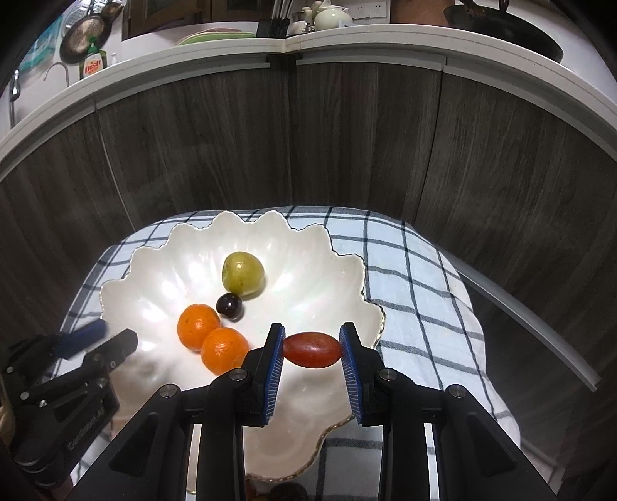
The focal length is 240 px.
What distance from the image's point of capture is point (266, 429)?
0.157 meters

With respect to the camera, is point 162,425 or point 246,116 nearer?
point 162,425

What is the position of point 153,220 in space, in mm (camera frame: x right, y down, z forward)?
(-357, -101, 443)

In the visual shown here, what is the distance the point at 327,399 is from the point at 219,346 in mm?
95

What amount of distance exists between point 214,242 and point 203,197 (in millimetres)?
302

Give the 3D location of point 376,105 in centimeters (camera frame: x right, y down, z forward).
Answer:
(11.8, -28.9, 34.5)

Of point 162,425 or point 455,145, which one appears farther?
point 455,145

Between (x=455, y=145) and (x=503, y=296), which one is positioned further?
(x=503, y=296)

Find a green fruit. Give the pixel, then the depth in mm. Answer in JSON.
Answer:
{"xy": [243, 273], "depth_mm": 236}

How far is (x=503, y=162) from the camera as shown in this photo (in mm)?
233

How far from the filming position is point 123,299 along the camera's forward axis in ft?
0.677

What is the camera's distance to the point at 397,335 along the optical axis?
22.7 cm

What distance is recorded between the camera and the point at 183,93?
13.05 inches

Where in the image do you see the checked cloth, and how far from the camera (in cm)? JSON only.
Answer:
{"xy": [416, 293], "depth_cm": 26.6}

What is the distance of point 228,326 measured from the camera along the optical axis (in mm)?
235

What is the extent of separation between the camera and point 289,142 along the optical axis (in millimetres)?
581

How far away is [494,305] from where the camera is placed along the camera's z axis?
0.342 meters

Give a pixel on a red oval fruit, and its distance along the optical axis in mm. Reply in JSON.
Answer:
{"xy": [312, 349], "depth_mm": 106}

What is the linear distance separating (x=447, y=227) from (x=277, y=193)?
0.470m

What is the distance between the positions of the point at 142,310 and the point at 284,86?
0.572 m

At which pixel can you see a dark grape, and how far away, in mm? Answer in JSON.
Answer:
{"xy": [229, 306], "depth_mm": 226}
